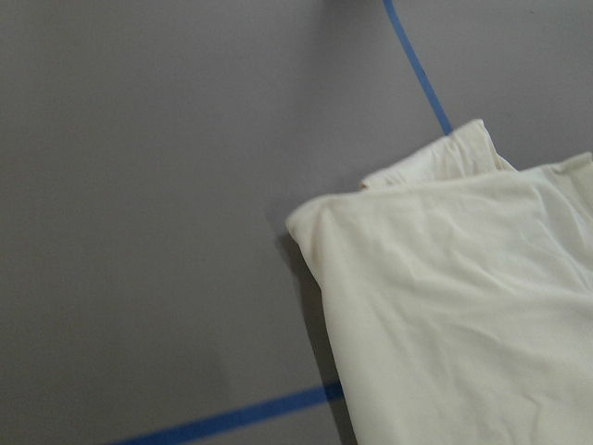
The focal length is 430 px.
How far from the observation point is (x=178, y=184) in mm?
283

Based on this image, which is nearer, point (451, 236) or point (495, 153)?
point (451, 236)

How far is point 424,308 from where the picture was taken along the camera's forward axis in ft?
0.896

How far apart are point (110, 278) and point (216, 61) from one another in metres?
0.188

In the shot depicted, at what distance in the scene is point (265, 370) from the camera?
0.805ft

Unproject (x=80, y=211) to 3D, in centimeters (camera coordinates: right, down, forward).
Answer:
(-13.0, -0.8, 25.9)

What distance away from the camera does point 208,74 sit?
330 millimetres

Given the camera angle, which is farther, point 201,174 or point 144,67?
point 144,67

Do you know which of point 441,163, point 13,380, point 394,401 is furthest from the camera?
point 441,163

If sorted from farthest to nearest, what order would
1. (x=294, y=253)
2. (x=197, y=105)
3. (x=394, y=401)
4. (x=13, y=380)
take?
(x=197, y=105)
(x=294, y=253)
(x=394, y=401)
(x=13, y=380)

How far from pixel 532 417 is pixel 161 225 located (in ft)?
0.834

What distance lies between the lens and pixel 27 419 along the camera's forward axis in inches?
8.16

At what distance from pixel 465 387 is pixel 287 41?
0.297 metres

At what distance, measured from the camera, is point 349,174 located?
12.66 inches

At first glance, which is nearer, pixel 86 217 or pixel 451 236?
pixel 86 217

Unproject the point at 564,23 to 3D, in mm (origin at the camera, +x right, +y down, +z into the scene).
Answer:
(310, -233, 496)

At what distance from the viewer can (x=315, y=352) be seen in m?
0.257

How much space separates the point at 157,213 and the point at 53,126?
9.1 cm

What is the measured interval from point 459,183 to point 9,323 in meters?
0.302

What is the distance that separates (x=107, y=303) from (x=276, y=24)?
269 mm

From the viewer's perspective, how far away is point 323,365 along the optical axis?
0.255 metres

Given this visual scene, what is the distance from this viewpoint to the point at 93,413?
8.48 inches

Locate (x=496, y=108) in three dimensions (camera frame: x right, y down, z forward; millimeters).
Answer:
(184, -108, 399)
